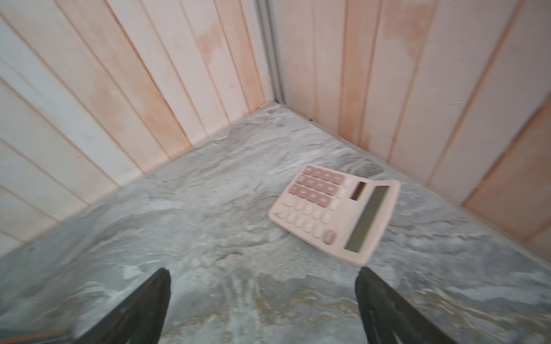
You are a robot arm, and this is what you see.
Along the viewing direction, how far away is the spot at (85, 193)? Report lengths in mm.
451
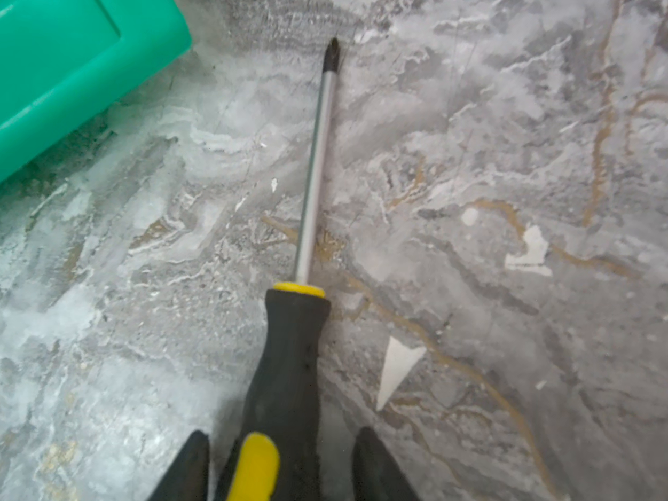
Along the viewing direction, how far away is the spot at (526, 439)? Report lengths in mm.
102
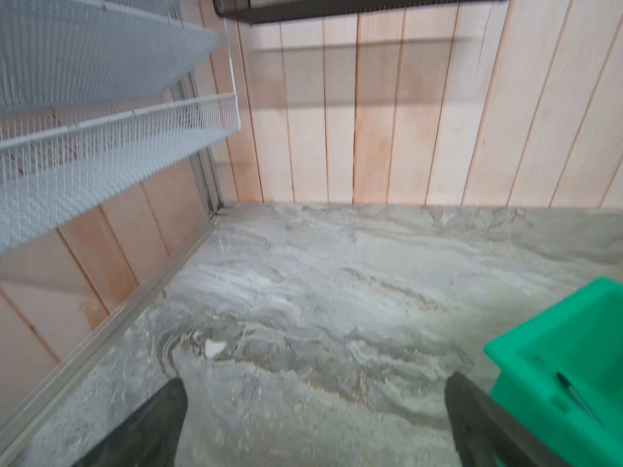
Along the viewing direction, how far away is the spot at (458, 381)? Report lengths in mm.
87
